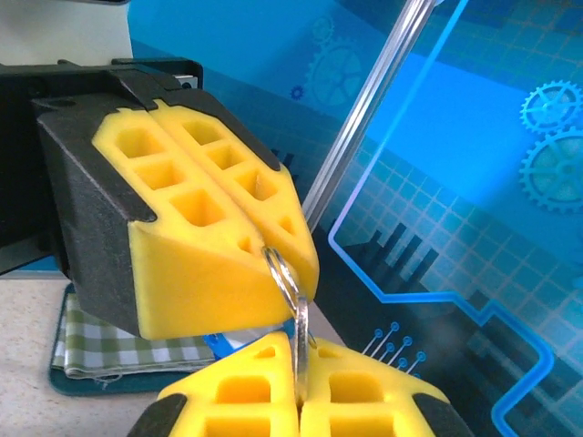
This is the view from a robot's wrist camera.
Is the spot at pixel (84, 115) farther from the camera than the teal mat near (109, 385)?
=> no
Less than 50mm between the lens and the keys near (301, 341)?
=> no
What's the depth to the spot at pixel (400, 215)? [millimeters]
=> 729mm.
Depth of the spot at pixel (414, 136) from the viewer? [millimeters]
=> About 722mm.
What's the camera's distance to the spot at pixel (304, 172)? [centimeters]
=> It's about 84.7cm away.
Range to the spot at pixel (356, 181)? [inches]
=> Its depth is about 32.5in.
